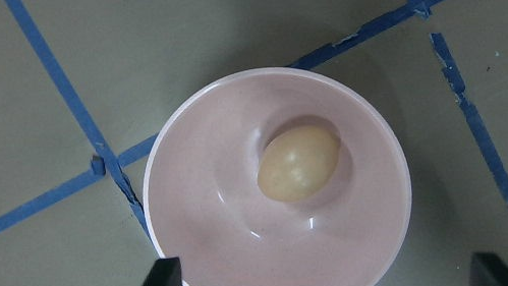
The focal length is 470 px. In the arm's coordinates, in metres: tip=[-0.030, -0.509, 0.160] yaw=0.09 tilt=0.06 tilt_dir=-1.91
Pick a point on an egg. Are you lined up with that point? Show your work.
Egg: at (299, 159)
Going straight down, the gripper lands at: (311, 159)
Offset right in the image ≈ -0.007 m
Offset up in the image ≈ 0.000 m
Image right, in the arm's axes = (cos(yaw), sin(yaw)) = (cos(0.09), sin(0.09)) = (0.996, 0.090)
Image up, in the arm's axes = (-sin(yaw), cos(yaw)) = (-0.090, 0.996)
Move = offset right × image right + offset up × image up = -0.007 × (0.996, 0.090) + 0.000 × (-0.090, 0.996) = (-0.007, -0.001) m
Target = tip + move = (-0.030, -0.509) + (-0.007, -0.001) = (-0.037, -0.510) m
Length of the move = √((-0.007)² + (-0.001)²) = 0.007 m
Lined up (within 0.02 m)? 0.007 < 0.02, so yes
